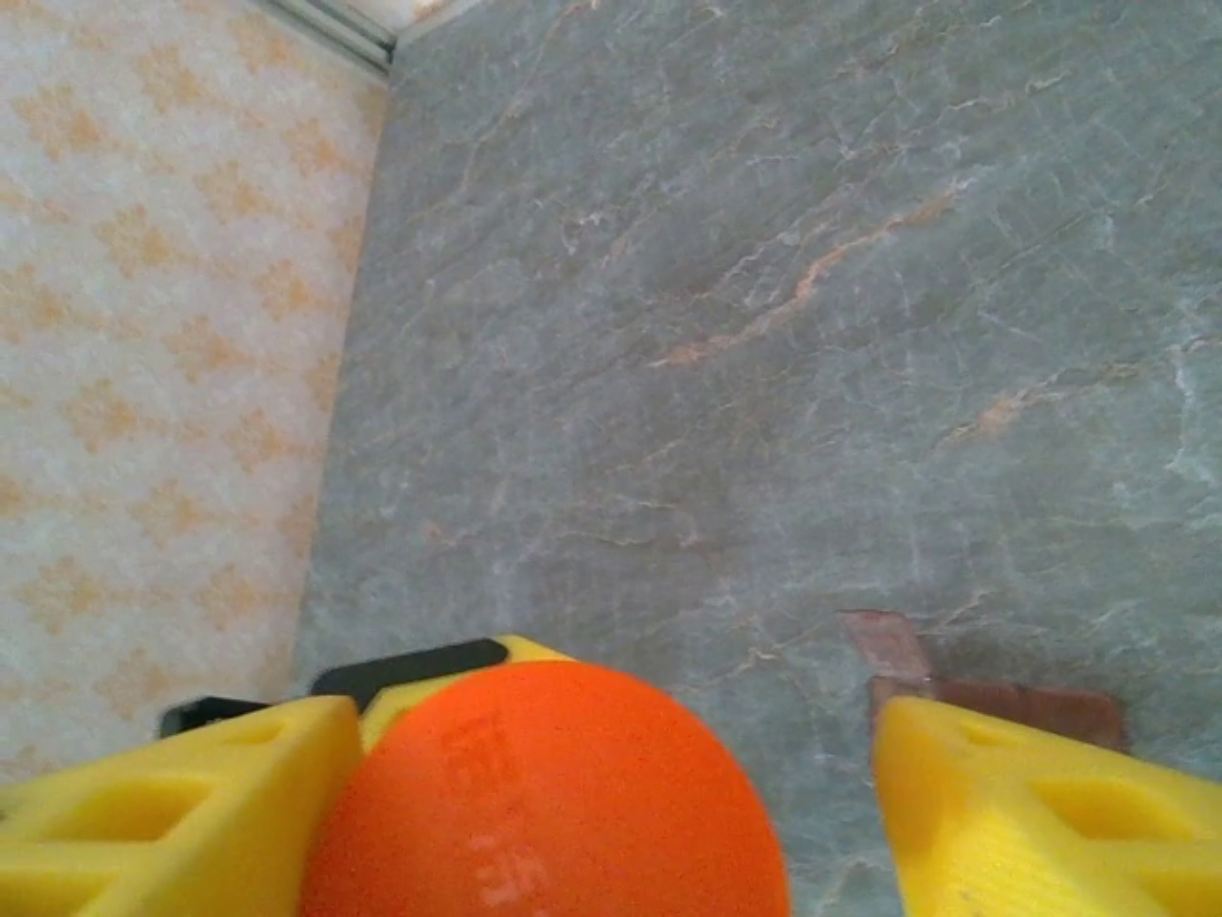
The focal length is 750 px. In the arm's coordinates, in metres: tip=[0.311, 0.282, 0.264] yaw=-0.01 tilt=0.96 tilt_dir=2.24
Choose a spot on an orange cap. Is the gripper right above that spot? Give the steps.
Orange cap: pixel (545, 803)
Going straight down, the gripper lands at: (621, 733)
Offset right in the picture ≈ 0.002 m
Offset up in the picture ≈ -0.006 m
Picture right, in the arm's axes = (cos(yaw), sin(yaw)) = (cos(-0.01), sin(-0.01)) = (1.000, -0.010)
Picture up, in the arm's axes = (-sin(yaw), cos(yaw)) = (0.010, 1.000)
Move = offset right × picture right + offset up × picture up = 0.002 × (1.000, -0.010) + (-0.006) × (0.010, 1.000) = (0.002, -0.006) m
Target = tip + move = (0.311, 0.282) + (0.002, -0.006) = (0.313, 0.276) m
Length of the move = √(0.002² + (-0.006)²) = 0.006 m
Lined up (within 0.02 m)? 0.006 < 0.02, so yes
